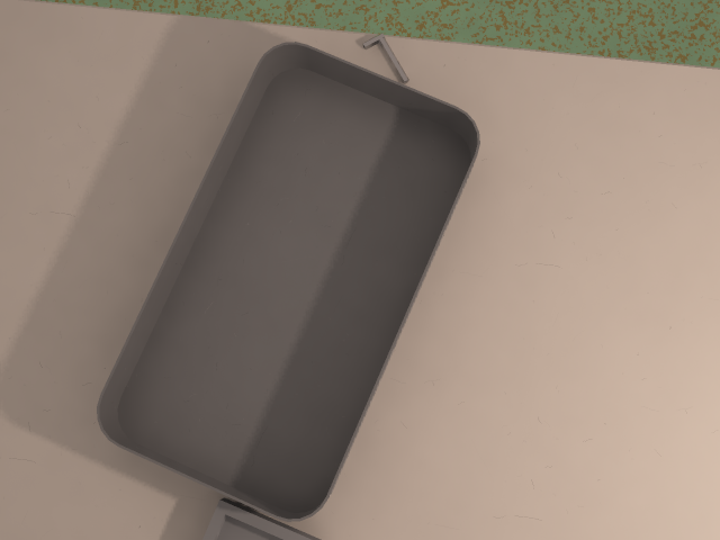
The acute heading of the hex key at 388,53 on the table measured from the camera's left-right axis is 61°.
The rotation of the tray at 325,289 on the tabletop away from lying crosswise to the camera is 66°.
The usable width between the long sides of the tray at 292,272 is 14.0 cm.
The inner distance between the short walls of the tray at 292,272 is 25.9 cm.
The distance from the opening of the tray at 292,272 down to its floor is 4.1 cm.
